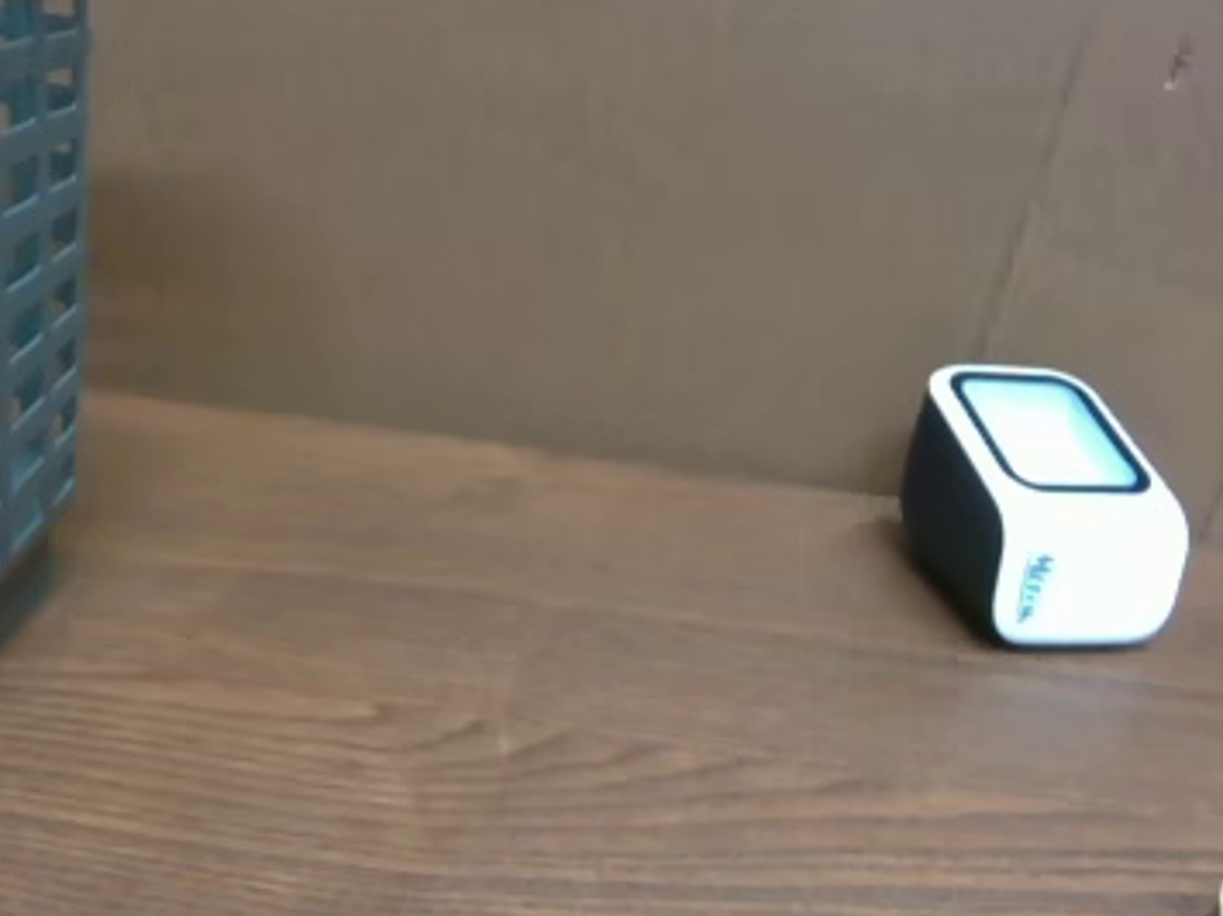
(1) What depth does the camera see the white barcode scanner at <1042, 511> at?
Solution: 45.9 centimeters
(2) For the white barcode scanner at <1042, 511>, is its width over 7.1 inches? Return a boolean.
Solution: False
